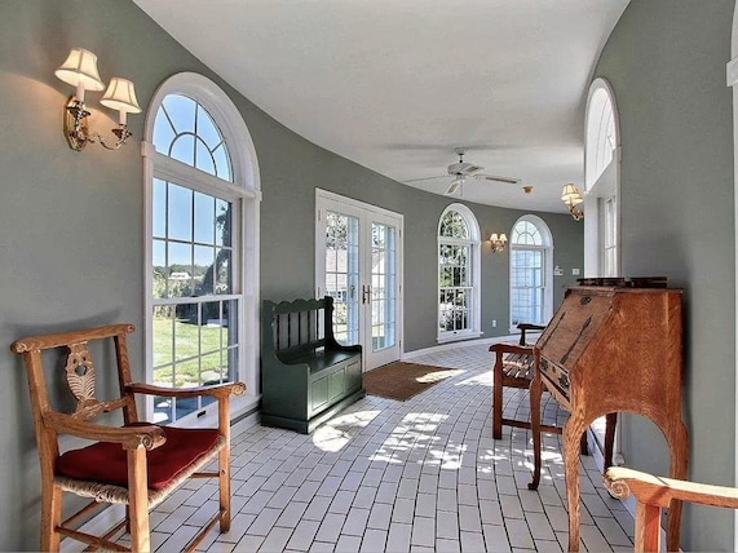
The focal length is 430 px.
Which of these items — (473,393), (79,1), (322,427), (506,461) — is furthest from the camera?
(473,393)

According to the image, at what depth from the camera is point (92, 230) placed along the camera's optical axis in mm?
2034

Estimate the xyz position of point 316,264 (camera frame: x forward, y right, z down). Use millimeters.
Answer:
(4622, -564, -131)

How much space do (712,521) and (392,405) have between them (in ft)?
9.39

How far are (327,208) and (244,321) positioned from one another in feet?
6.02

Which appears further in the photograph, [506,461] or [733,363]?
[506,461]

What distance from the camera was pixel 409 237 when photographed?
6620mm

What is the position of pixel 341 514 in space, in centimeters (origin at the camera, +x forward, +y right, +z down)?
(221, -14, 122)

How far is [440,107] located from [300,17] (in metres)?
1.56

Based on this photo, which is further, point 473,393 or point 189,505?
point 473,393

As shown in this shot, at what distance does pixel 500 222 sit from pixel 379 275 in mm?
3561

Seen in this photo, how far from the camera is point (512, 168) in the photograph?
18.3 ft

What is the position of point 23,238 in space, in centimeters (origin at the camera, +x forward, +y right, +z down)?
(170, -135, -15)

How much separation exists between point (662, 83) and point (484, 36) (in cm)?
104

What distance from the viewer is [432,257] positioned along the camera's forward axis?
23.5ft

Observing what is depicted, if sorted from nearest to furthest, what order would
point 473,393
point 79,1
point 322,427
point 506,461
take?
point 79,1 → point 506,461 → point 322,427 → point 473,393

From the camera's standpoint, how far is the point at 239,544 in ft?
6.44

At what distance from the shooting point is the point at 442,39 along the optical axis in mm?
2534

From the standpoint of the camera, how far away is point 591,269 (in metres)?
3.37

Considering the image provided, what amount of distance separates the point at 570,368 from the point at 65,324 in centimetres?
212

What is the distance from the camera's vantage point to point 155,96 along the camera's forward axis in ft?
7.99

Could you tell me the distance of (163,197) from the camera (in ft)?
8.79

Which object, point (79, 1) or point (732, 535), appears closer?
point (732, 535)
